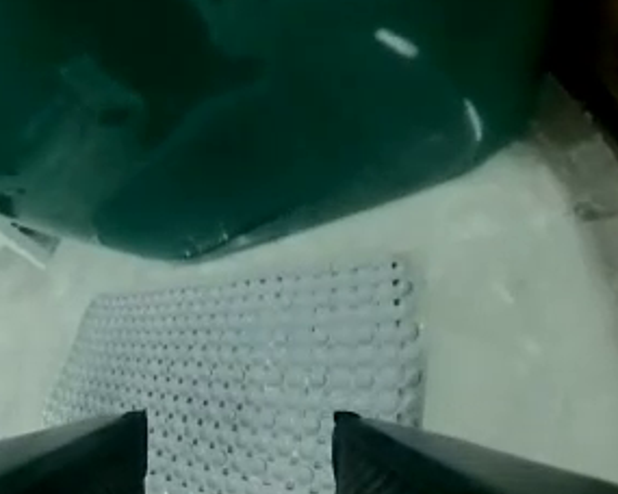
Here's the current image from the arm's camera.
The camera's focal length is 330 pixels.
Compute the depth of pixel (482, 354) in camera coordinates. In cm, please.

33.5

Compute the depth of the bath mat located at (259, 386) in camera coordinates. In cm, please.

39.2

Compute the depth of pixel (50, 282) in camera coordinates. In cm, please.

80.6

Compute the depth of pixel (488, 139) in camera coordinates. In cm, please.

43.3

Compute the depth of pixel (33, 341) in camera coordinates. In cm, please.

67.5

Compute the depth of pixel (269, 113) in camera coordinates. In cm, please.

33.7

If you measured straight from the bath mat located at (259, 386) to pixel (50, 282) with a ruler, what would you get? In cm, please.

84.0

